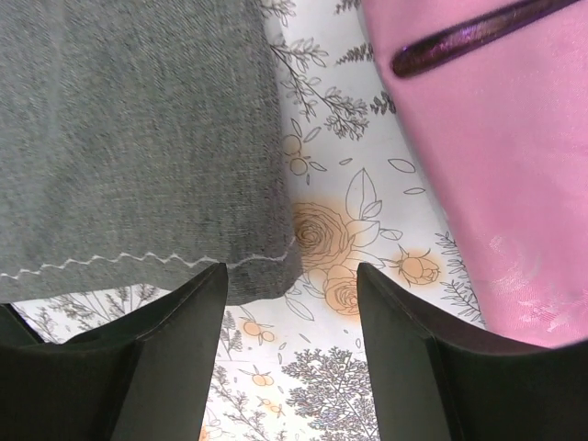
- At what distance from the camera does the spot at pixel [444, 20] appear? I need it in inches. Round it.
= 5
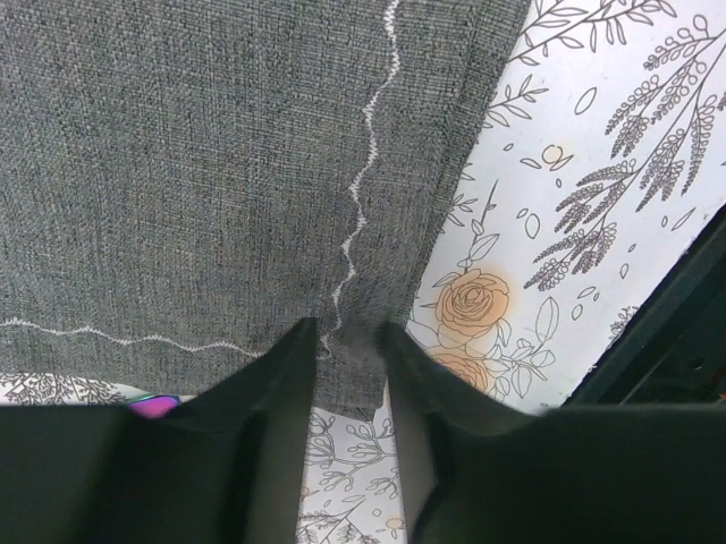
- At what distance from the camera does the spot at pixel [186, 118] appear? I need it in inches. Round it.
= 5
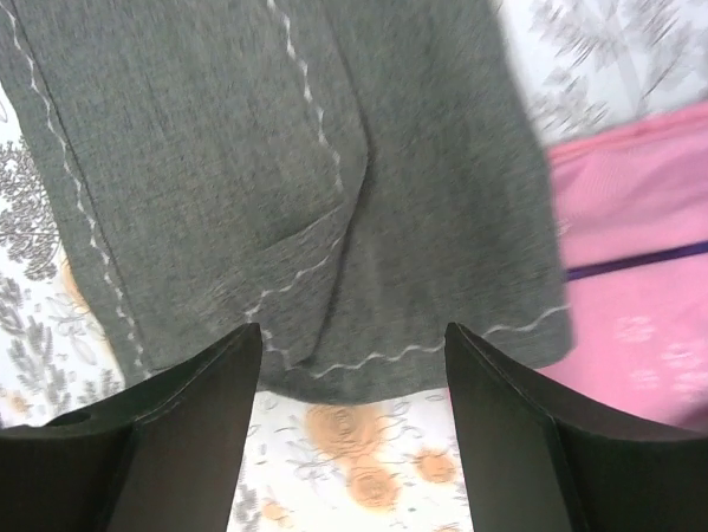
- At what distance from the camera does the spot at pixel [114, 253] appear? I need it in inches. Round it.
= 11
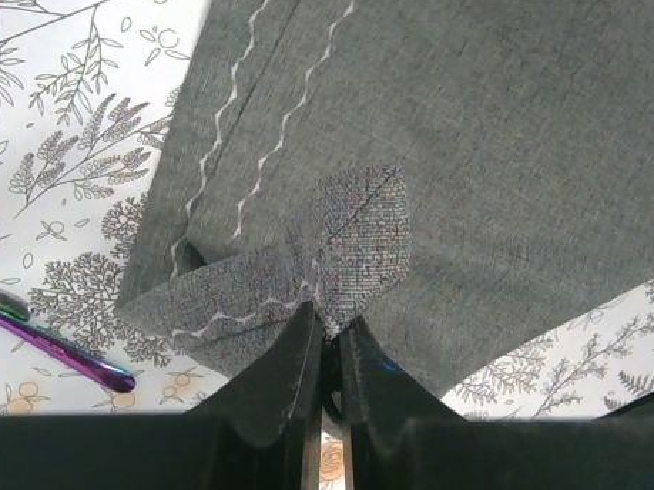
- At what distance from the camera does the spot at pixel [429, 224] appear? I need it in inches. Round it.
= 12
